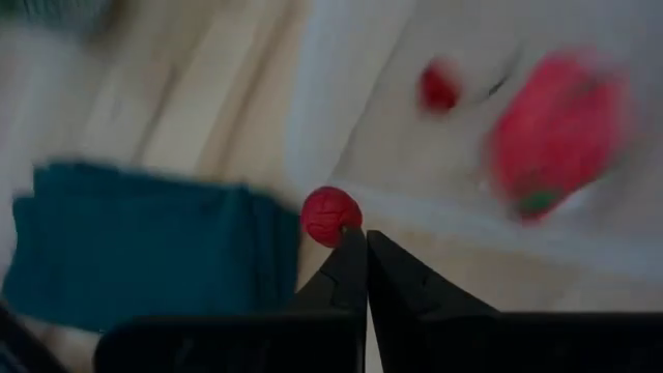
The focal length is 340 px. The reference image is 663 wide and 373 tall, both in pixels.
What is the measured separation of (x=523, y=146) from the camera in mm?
130

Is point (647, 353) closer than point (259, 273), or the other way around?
point (647, 353)

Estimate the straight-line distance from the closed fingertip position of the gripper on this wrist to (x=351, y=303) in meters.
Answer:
0.049

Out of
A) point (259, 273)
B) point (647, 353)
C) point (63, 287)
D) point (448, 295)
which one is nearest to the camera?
point (647, 353)

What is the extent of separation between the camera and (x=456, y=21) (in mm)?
191

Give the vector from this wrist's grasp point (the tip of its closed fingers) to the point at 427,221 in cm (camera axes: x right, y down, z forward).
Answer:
(4.3, -0.1, 8.1)

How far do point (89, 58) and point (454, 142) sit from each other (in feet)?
0.972

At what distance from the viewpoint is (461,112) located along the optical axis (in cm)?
18.8

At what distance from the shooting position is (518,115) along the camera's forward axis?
133 mm

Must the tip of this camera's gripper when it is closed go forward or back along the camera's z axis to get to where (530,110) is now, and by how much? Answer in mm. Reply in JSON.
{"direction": "forward", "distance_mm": 21}

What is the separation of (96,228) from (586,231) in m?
0.311

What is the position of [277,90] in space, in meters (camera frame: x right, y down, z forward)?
(-0.038, -0.066, 0.223)

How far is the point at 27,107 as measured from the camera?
0.296 metres

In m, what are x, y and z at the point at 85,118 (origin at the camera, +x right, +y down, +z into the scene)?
(-0.205, -0.059, 0.274)

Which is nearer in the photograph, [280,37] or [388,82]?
[388,82]

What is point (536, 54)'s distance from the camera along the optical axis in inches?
7.01

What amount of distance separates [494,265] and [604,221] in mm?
56

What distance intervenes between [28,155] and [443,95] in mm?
348

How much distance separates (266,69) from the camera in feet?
0.741

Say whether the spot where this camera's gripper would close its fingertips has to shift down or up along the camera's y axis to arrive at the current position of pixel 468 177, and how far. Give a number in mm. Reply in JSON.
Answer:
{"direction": "up", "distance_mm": 26}

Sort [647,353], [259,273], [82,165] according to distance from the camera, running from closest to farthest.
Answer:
[647,353] < [259,273] < [82,165]

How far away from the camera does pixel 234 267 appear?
204 mm

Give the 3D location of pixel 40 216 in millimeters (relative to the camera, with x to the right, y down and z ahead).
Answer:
(-230, 21, 260)

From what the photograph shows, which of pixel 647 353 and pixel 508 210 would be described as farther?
pixel 508 210

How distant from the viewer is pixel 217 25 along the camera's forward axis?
0.786ft

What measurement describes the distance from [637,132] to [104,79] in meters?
0.358

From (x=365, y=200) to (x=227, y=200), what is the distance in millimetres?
86
